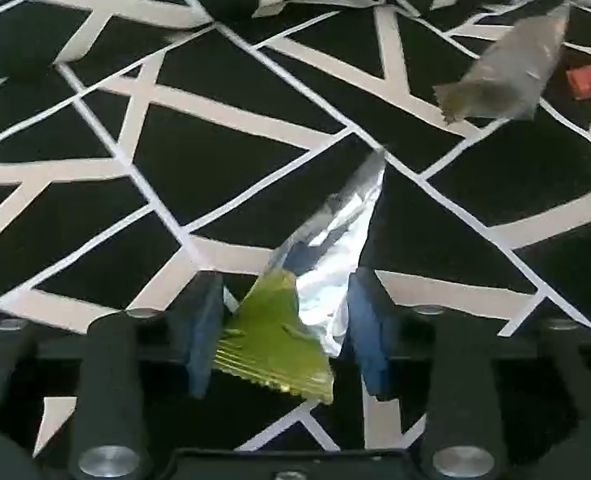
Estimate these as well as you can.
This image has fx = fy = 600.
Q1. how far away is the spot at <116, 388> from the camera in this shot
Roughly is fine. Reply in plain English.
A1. It's about 8 cm away.

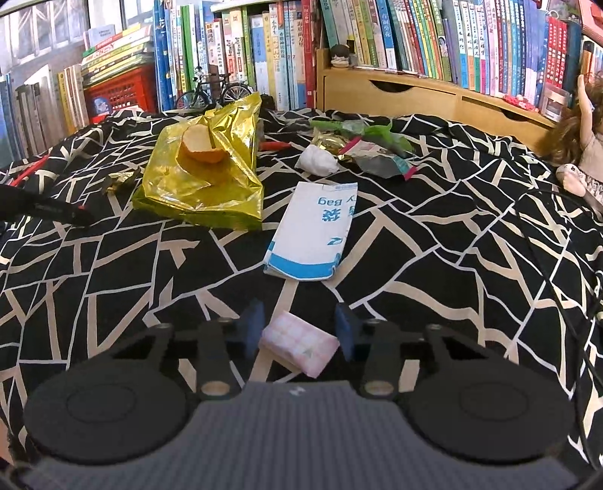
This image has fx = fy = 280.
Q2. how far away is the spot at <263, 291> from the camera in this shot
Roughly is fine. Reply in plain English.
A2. It's about 19 cm away.

